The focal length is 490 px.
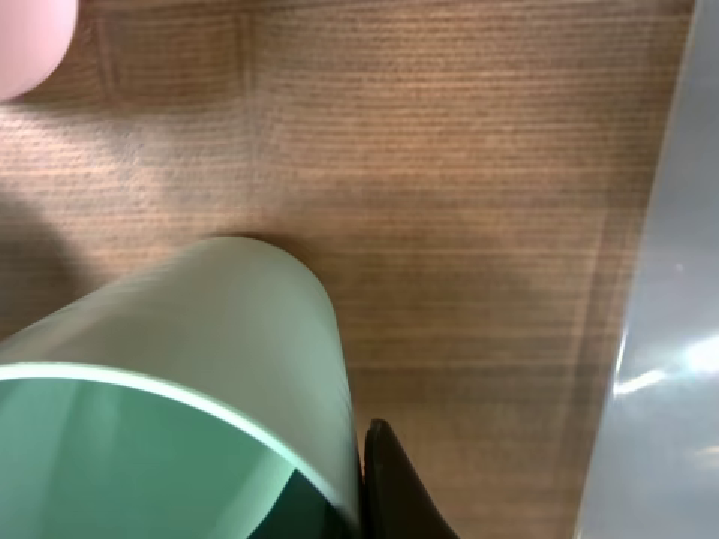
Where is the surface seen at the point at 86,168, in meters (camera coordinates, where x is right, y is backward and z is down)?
(-0.076, -0.134, -0.028)

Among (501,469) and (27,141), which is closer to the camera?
(27,141)

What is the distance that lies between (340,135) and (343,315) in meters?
0.053

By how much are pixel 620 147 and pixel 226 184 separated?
0.107 metres

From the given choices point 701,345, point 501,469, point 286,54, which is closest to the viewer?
point 286,54

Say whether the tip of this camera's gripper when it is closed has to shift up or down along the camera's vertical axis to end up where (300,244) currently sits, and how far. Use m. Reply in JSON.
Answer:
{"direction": "up", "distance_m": 0.041}

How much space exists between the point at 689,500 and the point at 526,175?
0.453ft

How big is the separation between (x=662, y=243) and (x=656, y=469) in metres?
0.085

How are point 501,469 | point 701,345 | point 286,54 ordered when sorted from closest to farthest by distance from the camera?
point 286,54, point 701,345, point 501,469

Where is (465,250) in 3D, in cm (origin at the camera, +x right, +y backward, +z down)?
(3.0, -14.0, -0.5)

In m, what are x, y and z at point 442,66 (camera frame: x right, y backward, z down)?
(0.021, -0.123, -0.051)

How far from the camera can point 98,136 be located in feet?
0.429

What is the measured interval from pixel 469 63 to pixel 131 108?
8.9 cm

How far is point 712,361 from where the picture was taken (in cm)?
15.2

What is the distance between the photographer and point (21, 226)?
14.1 centimetres

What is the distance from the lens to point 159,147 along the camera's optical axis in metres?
0.131

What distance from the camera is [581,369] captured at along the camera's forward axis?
0.154 meters

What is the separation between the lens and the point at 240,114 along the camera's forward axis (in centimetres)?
12.8

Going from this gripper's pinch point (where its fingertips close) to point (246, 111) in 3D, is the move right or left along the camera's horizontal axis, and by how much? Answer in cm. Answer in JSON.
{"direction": "left", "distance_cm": 2.9}

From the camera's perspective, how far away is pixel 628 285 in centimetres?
14.3

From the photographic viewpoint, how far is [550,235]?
138 millimetres

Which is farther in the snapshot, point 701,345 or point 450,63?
point 701,345

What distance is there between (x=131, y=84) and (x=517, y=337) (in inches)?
5.16

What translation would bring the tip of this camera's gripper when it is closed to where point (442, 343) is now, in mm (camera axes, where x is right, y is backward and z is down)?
(27, -57, -11)

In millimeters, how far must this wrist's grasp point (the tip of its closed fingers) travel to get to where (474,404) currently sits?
77

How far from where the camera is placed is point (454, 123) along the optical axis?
128mm

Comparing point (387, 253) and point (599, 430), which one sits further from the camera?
point (599, 430)
